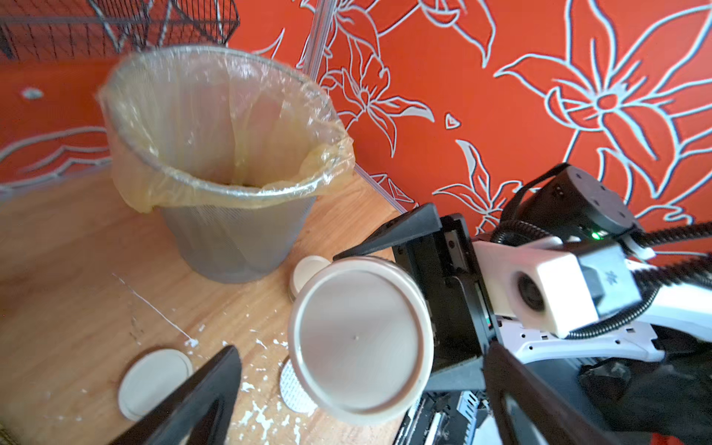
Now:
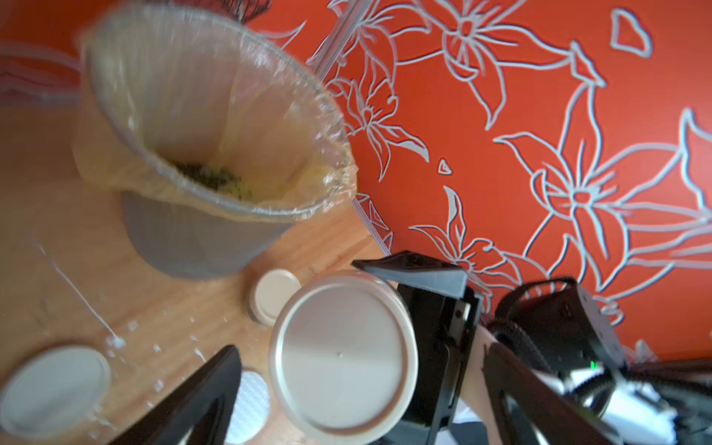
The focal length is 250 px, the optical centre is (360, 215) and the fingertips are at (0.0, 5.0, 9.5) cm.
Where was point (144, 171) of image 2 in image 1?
[166, 181]
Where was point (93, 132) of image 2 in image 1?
[123, 162]
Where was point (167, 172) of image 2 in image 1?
[182, 177]
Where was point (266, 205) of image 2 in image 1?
[270, 187]
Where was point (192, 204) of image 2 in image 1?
[211, 202]
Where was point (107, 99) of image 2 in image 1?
[127, 134]
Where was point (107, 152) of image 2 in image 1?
[136, 176]
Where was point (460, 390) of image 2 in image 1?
[492, 306]
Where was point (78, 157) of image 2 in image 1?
[120, 188]
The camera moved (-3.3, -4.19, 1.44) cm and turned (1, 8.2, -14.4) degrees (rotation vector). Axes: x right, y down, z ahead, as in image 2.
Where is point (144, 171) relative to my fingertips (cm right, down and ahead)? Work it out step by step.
In image 1: (166, 181)
Lens distortion: small
With the camera's turn undone = (166, 181) rotated by (-1, -8.2, 14.4) degrees = (119, 123)
Shift in y = 123 − 171 = -48 px
Pixels from centre = 123 − 215 = -92 px
Depth = (focal length × move down − pixels from centre × move ahead) ÷ shift = (250 × (-4.19) − (-92) × 1.44) ÷ (-48) = (-1047.5 − (-132.48)) ÷ (-48) = -915.02 ÷ (-48) = 19.1 cm
Right of the camera ≈ -16.5 cm
Down from the camera ≈ -3.1 cm
From the fingertips = (right, down, depth) − fingertips = (-16.5, -3.1, 19.1) − (0.0, 5.0, 9.5) = (-16.5, -8.1, 9.6) cm
Is that point where the fingertips would close? no
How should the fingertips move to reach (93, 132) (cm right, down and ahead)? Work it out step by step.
In image 1: (123, 162)
Lens distortion: small
With the camera's turn undone = (123, 162) rotated by (-1, -8.2, 14.4) degrees = (71, 87)
Shift in y = 87 − 132 = -45 px
Pixels from centre = 87 − 215 = -128 px
Depth = (focal length × move down − pixels from centre × move ahead) ÷ shift = (250 × (-4.19) − (-128) × 1.44) ÷ (-45) = (-1047.5 − (-184.32)) ÷ (-45) = -863.18 ÷ (-45) = 19.2 cm
Right of the camera ≈ -20.6 cm
Down from the camera ≈ -6.0 cm
From the fingertips = (right, down, depth) − fingertips = (-20.6, -6.0, 19.2) − (0.0, 5.0, 9.5) = (-20.6, -11.0, 9.7) cm
Is that point where the fingertips would close? no
